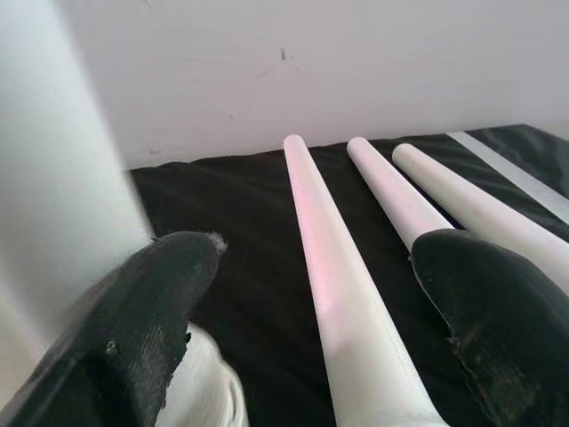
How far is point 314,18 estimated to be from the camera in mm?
422

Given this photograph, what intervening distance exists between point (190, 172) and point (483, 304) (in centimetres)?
37.2

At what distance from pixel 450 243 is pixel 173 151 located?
447mm

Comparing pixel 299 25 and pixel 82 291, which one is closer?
pixel 82 291

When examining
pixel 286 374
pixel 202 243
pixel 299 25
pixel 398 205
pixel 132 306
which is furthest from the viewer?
pixel 299 25

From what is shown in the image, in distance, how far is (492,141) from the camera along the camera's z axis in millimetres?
478

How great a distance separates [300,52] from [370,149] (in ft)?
0.528

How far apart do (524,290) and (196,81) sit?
45.1 cm

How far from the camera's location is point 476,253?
0.257 ft

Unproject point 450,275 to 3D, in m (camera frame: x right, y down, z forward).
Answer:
(0.037, 0.014, 0.082)

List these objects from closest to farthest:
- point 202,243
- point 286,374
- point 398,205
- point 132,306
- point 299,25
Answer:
point 132,306 → point 202,243 → point 286,374 → point 398,205 → point 299,25

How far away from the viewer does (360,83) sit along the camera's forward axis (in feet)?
1.494

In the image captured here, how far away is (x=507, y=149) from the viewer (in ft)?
1.520

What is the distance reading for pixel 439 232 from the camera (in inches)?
3.65

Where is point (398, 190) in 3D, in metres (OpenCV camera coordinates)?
(0.087, -0.018, 0.281)

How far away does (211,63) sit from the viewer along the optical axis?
0.441 metres

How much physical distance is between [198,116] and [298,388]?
1.239ft

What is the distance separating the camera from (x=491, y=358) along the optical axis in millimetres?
70

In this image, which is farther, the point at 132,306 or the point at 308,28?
the point at 308,28

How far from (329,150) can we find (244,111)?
0.403ft

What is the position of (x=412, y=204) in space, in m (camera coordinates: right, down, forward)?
(0.091, -0.007, 0.261)

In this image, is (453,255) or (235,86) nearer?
(453,255)

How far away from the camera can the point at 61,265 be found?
0.232 ft
